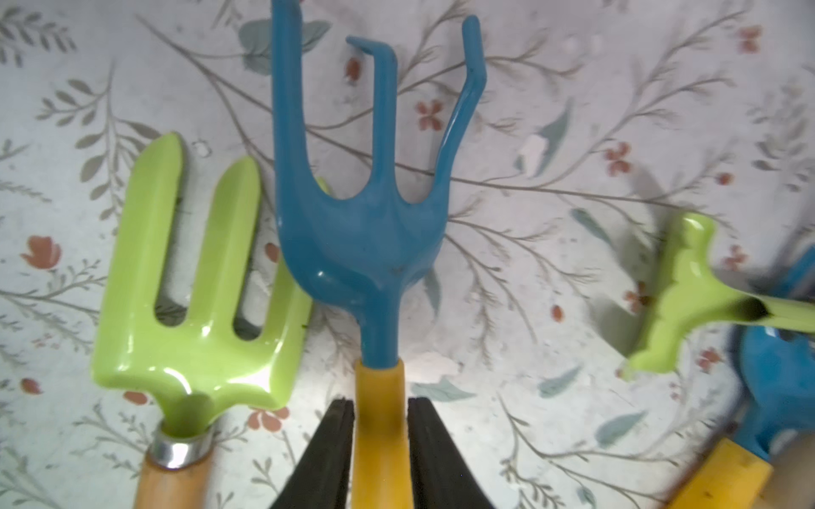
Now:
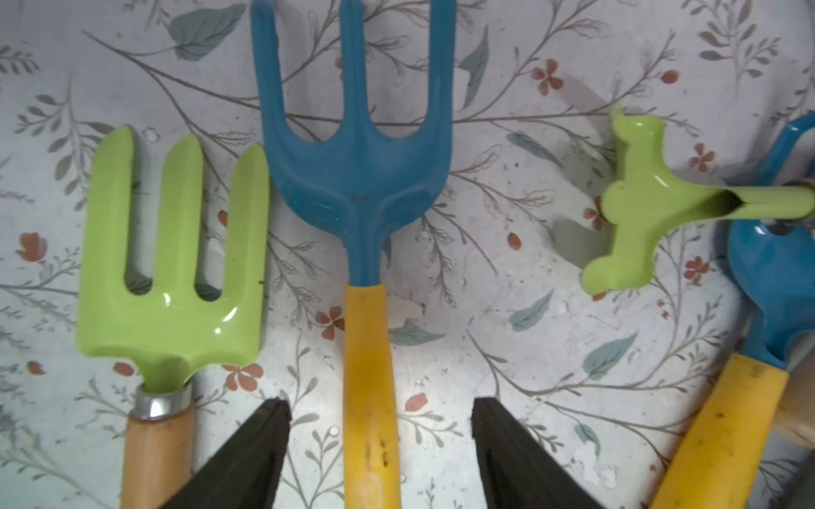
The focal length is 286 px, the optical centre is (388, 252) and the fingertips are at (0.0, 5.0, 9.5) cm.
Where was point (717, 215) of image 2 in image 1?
[745, 319]
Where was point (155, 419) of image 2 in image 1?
[177, 467]
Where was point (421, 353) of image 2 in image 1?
[450, 409]
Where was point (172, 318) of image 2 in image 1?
[203, 355]
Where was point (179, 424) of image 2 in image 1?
[200, 470]
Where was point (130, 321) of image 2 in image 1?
[155, 353]
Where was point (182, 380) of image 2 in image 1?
[205, 421]
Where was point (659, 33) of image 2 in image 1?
[723, 135]
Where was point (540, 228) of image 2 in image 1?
[583, 304]
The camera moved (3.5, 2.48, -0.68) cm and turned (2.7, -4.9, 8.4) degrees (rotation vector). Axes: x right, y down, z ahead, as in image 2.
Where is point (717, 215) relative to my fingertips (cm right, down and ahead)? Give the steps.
Match in image 1: (745, 319)
Lens distortion: small
With the camera's turn undone = (745, 319) rotated by (-2.7, 4.9, -8.4) degrees = (827, 280)
Parallax in x = 827 − 717 = 110 px
Pixels from centre = 827 − 388 = 439 px
Depth = (focal length × move right − pixels from centre × move ahead) ÷ parallax = (286 × 3.5 − 439 × (-0.68)) ÷ 110 = (1001 − (-298.52)) ÷ 110 = 1299.52 ÷ 110 = 11.8 cm
Right of the camera = (x − centre x) × depth ÷ focal length = (717 − 388) × 11.8 ÷ 286 = 13.6 cm
Down from the camera = (y − centre y) × depth ÷ focal length = (215 − 252) × 11.8 ÷ 286 = -1.5 cm
Offset = (right, down, depth) − fingertips = (13.6, -1.5, 11.8) − (0.0, 5.0, 9.5) = (13.6, -6.5, 2.3) cm
Between the fingers? no
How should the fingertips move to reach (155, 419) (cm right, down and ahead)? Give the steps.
Match in image 1: (177, 467)
Lens distortion: small
With the camera's turn undone = (177, 467) rotated by (-2.7, 4.9, -8.4) degrees = (239, 503)
Parallax in x = 239 − 155 = 84 px
Pixels from centre = 239 − 388 = -149 px
Depth = (focal length × move right − pixels from centre × move ahead) ÷ parallax = (286 × 3.5 − (-149) × (-0.68)) ÷ 84 = (1001 − 101.32) ÷ 84 = 899.68 ÷ 84 = 10.7 cm
Right of the camera ≈ -8.7 cm
Down from the camera ≈ 5.9 cm
Offset = (right, down, depth) − fingertips = (-8.7, 5.9, 10.7) − (0.0, 5.0, 9.5) = (-8.7, 0.9, 1.2) cm
Between the fingers? no
